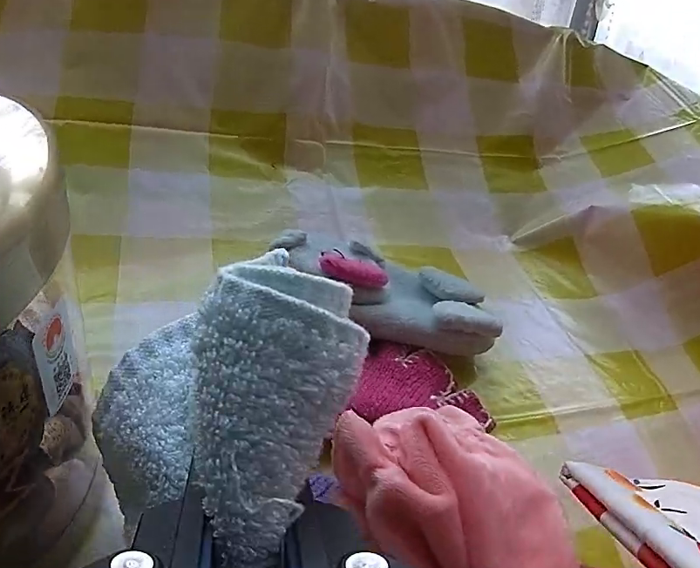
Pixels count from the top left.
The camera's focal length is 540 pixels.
Operator: What's the camera's distance to the spot at pixel (x=683, y=376), in centimeters?
Robot: 33.0cm.
Operator: Please tell me the depth of the spot at pixel (x=147, y=327) as seen from the camera. [centimeters]
Robot: 26.1cm.
Operator: Of the two, the spot at pixel (x=361, y=177) and the spot at pixel (x=368, y=427), which is closest to the camera?
Robot: The spot at pixel (x=368, y=427).
Operator: Tell me: the spot at pixel (x=512, y=388) or the spot at pixel (x=282, y=195), which is nearer the camera?
Robot: The spot at pixel (x=512, y=388).
Operator: Along the viewing direction, how far away is the spot at pixel (x=69, y=57), in centimeters?
Robot: 32.5cm.
